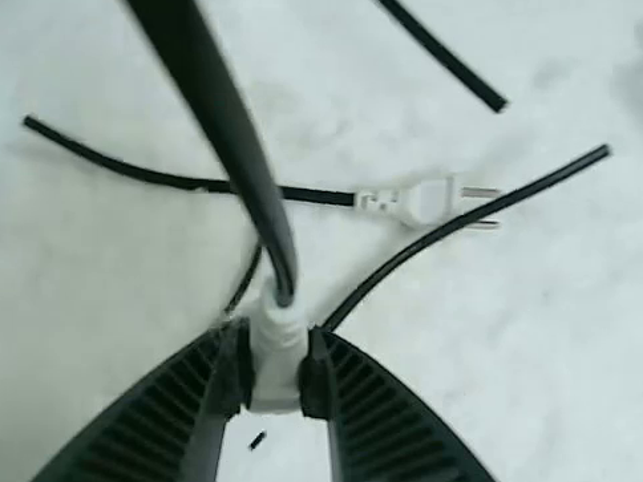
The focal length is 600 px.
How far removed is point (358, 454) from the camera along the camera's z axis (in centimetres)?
9.4

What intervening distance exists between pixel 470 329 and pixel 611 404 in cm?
5.5

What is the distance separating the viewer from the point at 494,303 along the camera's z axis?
22.1 centimetres

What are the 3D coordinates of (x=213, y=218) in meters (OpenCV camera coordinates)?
(-0.041, -0.008, 0.225)

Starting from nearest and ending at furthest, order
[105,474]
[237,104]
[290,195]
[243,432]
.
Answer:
[237,104]
[105,474]
[243,432]
[290,195]

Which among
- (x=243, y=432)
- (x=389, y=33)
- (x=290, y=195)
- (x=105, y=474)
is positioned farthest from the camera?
(x=389, y=33)

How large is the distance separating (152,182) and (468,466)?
171 millimetres

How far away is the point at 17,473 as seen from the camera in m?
0.20

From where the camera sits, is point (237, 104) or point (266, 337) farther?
point (266, 337)

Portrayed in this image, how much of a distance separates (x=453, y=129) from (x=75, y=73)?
0.15m

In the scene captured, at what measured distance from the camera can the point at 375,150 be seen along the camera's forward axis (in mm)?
236

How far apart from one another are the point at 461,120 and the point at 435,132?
0.01 metres

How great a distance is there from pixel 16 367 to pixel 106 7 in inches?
5.79

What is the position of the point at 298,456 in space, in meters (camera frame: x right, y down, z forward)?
(-0.008, 0.074, 0.202)

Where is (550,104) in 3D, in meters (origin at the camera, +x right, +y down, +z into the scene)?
(0.091, -0.054, 0.245)

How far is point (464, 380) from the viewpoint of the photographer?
21.2 cm

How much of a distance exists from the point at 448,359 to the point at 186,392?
0.422 feet

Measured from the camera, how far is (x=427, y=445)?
9.5cm

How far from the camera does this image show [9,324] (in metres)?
0.21

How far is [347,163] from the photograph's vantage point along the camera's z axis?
0.767 ft

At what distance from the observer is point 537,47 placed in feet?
0.83

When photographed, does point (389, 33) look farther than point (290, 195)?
Yes

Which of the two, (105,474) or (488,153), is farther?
(488,153)
